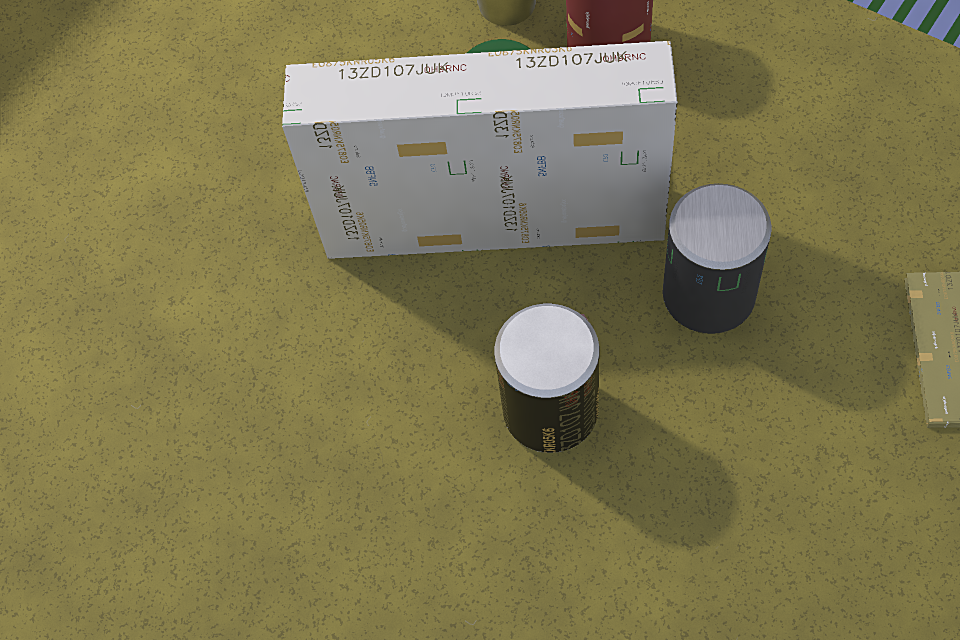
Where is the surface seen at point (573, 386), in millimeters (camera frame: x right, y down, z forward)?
(65, 46, 919)

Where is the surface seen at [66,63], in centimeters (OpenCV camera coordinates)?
(-38.3, -23.7, 122.8)

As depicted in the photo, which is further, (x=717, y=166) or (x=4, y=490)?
(x=717, y=166)

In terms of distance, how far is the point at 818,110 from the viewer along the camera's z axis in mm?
1142

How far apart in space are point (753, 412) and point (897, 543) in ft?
0.46

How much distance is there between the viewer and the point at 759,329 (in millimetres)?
1049

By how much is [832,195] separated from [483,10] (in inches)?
13.97

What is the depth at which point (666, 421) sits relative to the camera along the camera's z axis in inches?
40.10

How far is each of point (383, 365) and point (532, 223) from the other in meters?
0.17

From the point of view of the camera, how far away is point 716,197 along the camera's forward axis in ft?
3.21

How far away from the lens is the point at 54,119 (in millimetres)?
1199

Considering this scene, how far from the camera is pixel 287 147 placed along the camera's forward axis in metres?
1.17

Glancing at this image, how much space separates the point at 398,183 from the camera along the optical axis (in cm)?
101.1

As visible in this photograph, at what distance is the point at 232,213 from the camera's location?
3.731ft

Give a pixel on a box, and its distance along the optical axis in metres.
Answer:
(485, 148), 0.973 metres

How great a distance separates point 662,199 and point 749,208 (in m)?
0.09

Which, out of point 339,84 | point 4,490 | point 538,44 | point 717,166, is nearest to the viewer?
point 339,84

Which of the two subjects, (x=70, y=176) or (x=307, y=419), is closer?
(x=307, y=419)
